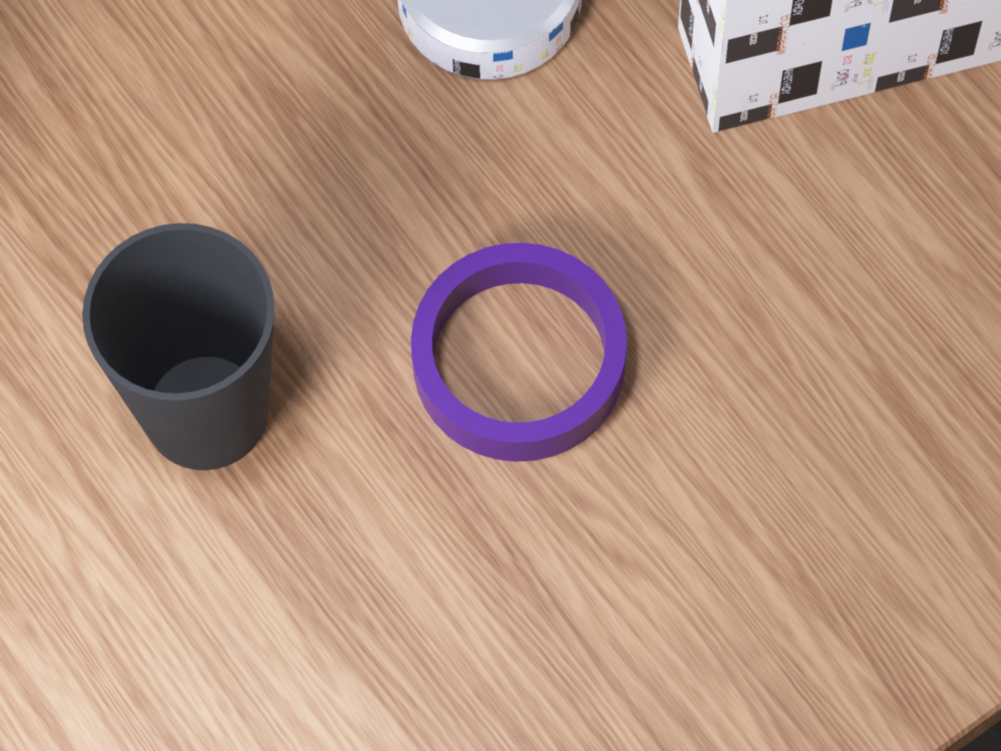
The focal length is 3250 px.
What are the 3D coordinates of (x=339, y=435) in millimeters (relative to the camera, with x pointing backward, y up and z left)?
(-1430, -26, 71)

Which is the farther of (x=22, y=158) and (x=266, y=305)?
(x=22, y=158)

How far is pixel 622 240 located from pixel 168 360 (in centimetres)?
21.1

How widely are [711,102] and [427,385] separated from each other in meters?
0.19

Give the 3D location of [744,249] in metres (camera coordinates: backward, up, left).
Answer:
(-1.460, 0.057, -0.110)

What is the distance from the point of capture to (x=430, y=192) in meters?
1.47

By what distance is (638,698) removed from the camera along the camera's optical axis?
54.46 inches

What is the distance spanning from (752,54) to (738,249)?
0.09 meters

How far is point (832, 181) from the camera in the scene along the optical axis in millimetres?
1472

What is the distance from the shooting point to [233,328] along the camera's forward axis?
140.8 centimetres

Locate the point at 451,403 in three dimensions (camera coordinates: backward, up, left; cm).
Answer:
(-140.9, -1.2, 2.1)

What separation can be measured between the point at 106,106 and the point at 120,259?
16.9cm

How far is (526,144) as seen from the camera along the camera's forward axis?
1481 millimetres

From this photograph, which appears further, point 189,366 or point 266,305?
point 189,366

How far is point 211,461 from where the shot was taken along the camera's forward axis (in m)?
1.41

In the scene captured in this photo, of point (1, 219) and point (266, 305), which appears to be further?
point (1, 219)

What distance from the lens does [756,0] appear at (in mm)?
1371

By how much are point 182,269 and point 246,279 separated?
0.107 feet

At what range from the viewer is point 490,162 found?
1478 millimetres

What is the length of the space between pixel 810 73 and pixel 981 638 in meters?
0.26

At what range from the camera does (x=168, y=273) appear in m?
1.37
